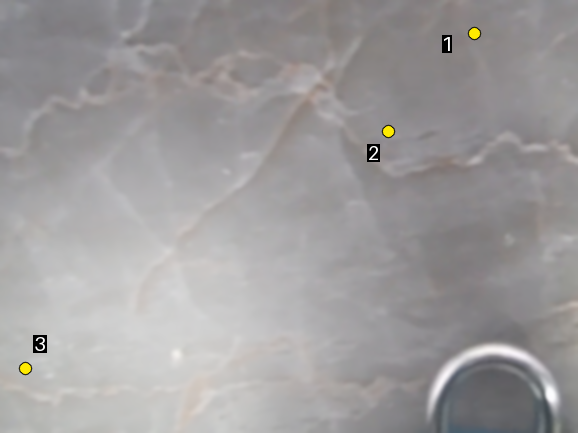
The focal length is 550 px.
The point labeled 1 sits 0.075 meters from the camera.
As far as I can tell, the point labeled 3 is 0.110 meters from the camera.
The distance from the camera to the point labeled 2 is 0.082 meters.
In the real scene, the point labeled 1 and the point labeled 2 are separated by 0.018 meters, point to point.
